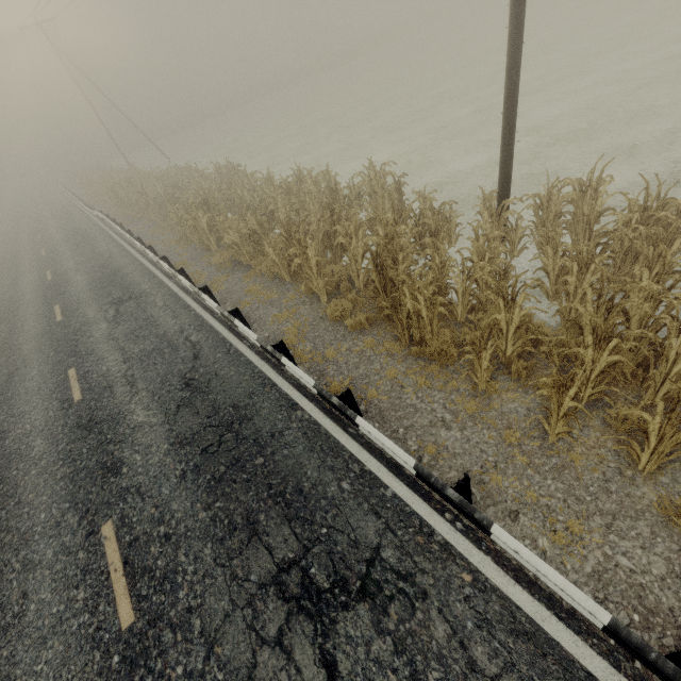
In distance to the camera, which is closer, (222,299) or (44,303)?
(222,299)

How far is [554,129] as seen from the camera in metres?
13.5

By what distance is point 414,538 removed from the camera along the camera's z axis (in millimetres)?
4207

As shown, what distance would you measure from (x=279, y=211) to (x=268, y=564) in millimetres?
11254

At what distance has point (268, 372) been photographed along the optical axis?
7188 millimetres

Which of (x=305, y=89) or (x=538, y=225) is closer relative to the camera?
(x=538, y=225)

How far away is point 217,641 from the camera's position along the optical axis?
3.97 meters

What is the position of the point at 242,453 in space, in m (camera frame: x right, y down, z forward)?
(-1.68, 1.94, 5.82)

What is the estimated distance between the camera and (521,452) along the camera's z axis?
15.5 ft

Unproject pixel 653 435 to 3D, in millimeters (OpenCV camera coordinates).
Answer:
(3412, 1037, 3707)

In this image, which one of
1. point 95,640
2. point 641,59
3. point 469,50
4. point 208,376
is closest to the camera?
point 95,640

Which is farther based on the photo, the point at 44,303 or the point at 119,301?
the point at 44,303

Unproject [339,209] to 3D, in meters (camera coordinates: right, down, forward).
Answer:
(-0.01, -3.56, 9.23)

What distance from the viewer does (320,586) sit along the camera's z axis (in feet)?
13.4

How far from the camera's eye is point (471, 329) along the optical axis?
6.38 metres

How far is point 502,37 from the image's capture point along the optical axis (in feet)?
102

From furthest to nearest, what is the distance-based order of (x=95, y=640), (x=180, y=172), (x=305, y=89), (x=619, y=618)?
(x=305, y=89), (x=180, y=172), (x=95, y=640), (x=619, y=618)

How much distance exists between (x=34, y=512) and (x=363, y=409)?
628 centimetres
